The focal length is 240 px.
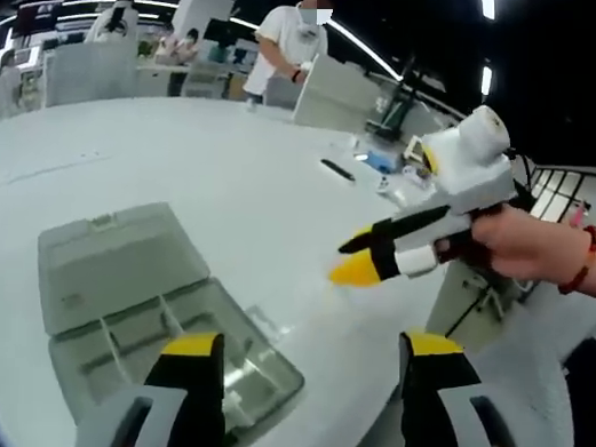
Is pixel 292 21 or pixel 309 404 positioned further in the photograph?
pixel 292 21

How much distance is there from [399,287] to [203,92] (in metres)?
3.171

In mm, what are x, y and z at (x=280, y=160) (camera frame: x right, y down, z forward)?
(-44, -159, 602)

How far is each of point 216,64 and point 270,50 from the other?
1.863 m

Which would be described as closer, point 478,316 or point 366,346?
point 366,346

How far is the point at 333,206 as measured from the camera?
1.618 feet

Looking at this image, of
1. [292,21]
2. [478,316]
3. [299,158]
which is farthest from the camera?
[478,316]

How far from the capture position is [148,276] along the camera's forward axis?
0.183 m

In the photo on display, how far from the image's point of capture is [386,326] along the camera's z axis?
0.274 m

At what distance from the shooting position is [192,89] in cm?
247.4

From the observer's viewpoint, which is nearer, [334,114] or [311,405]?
[311,405]

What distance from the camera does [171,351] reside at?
0.259ft

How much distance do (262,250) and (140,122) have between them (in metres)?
0.555

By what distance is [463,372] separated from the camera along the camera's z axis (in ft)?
0.209

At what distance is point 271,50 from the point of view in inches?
45.76

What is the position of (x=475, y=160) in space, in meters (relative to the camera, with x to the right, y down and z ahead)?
(0.130, -0.048, 0.140)

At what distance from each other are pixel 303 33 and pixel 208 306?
63.63 inches

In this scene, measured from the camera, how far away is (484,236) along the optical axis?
148mm

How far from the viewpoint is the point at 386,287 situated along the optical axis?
337mm

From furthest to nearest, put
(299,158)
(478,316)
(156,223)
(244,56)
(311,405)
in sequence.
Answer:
(244,56) → (478,316) → (299,158) → (156,223) → (311,405)

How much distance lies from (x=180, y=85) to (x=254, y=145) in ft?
8.424

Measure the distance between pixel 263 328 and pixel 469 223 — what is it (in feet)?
0.681

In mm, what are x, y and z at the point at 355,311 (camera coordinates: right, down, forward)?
(70, 108, 280)
